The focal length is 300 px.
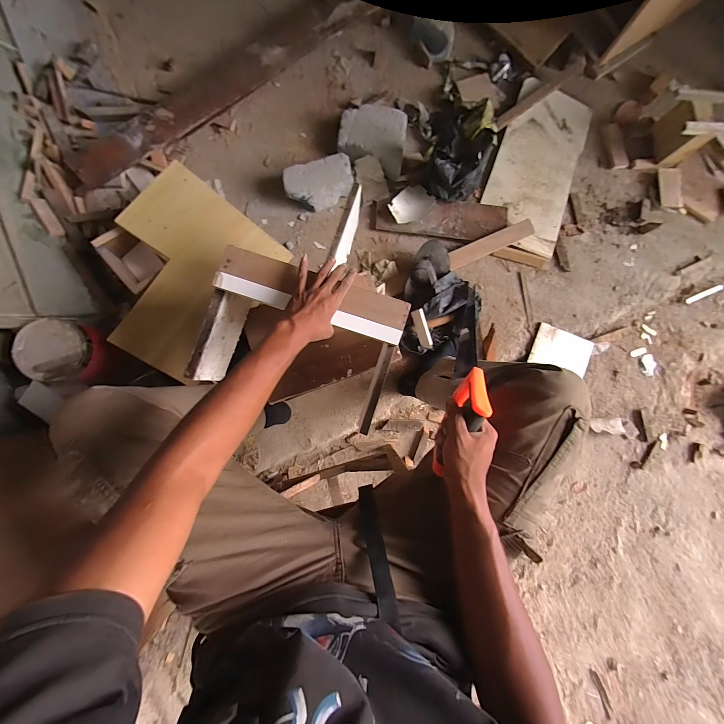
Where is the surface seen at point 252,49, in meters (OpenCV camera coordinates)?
(-0.344, -0.981, 0.956)

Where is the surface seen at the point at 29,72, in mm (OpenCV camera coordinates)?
(-1015, -884, 930)

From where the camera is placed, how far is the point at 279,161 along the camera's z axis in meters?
0.955

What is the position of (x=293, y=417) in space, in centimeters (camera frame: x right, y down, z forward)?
(-20.4, 16.4, 90.5)

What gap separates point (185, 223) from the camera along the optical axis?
0.807m

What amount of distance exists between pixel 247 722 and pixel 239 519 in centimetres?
22.2

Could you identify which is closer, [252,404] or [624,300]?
[252,404]

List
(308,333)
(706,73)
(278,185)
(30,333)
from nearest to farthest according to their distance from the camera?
(308,333)
(30,333)
(278,185)
(706,73)

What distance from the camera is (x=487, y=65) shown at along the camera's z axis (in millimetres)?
1008

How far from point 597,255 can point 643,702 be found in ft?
4.582

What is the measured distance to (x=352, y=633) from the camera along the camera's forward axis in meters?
0.307

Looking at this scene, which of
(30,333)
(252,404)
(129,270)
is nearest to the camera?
(252,404)

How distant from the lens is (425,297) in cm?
87.5

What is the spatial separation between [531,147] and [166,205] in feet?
3.665

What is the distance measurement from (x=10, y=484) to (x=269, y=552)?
60.1 cm

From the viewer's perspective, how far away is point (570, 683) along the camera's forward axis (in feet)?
3.061

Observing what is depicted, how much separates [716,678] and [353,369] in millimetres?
1505

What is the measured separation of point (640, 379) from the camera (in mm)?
1014

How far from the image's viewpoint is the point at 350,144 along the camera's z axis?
91.8 centimetres

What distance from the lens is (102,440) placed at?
40.6 cm

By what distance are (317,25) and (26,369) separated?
129.2 centimetres

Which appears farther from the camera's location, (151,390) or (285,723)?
(151,390)
